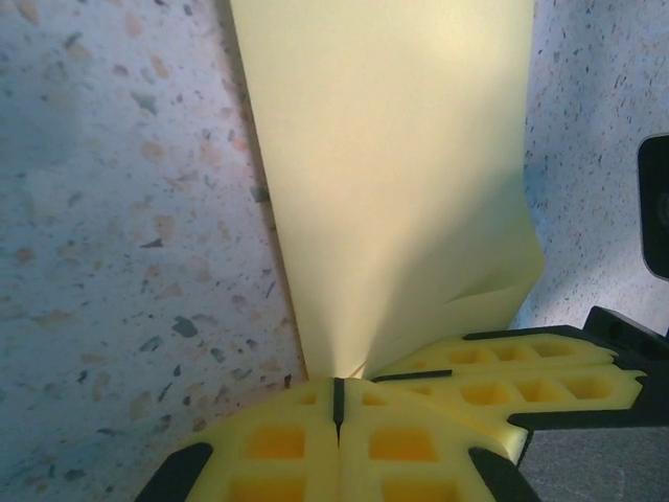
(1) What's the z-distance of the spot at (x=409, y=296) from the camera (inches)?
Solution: About 4.4 inches.
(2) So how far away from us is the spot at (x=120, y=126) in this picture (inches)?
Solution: Close to 2.2 inches.
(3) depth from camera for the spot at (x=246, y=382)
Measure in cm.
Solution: 8.2 centimeters or so.
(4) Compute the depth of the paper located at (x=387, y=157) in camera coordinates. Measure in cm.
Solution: Its depth is about 9.2 centimeters.
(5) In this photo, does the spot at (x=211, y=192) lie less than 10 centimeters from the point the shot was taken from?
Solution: yes
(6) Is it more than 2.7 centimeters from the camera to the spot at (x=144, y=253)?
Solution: yes
